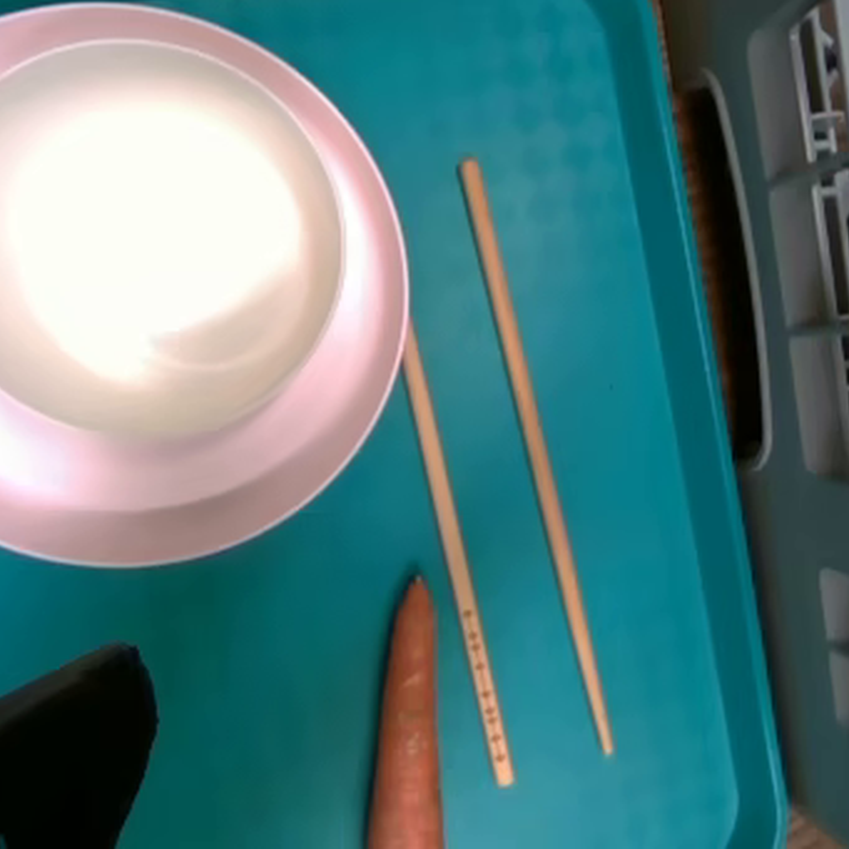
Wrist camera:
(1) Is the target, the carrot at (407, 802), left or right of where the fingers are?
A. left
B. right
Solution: A.
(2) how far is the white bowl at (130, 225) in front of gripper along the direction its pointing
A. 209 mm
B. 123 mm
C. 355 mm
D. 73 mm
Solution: A.
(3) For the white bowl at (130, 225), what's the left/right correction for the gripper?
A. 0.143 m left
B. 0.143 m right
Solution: A.
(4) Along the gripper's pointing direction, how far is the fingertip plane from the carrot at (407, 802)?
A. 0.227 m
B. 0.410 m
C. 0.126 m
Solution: C.
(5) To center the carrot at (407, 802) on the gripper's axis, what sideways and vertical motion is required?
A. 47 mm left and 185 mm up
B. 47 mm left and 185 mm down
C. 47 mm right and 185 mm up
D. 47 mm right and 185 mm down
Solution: B.
